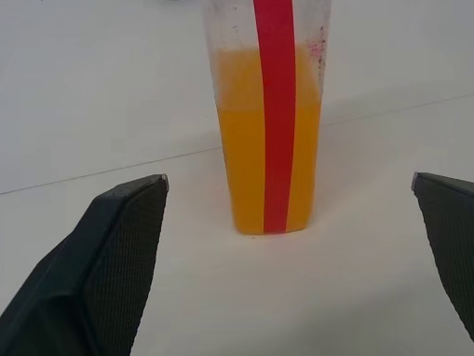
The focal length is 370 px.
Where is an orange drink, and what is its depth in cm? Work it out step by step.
Location: (241, 143)
Edge pixels: (213, 82), (322, 82)
Apparent size = 322 − 213 = 109 px
True size ≈ 4.1 cm
Distance from the camera = focal length × true size ÷ apparent size = 370 × 4.1 ÷ 109 = 13.9 cm
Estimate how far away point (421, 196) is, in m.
0.099
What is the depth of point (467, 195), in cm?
7.9
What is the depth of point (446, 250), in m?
0.087
